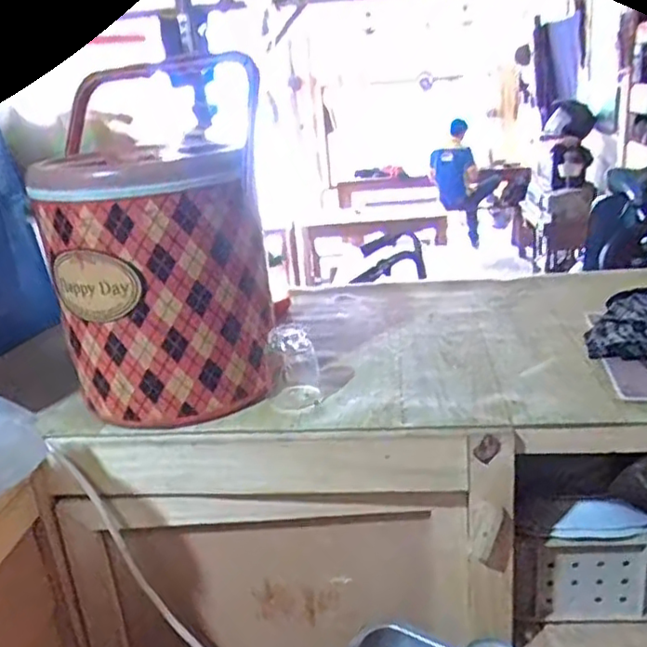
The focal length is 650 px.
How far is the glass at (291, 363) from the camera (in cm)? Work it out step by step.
Edges: (293, 326), (297, 411)
True span ≈ 10.9 cm
Span in the image = √((297 - 293)² + (411 - 326)²) = 85 px
Depth = focal length × true span / span in the image = 650 × 10.9 / 85 = 83.4 cm
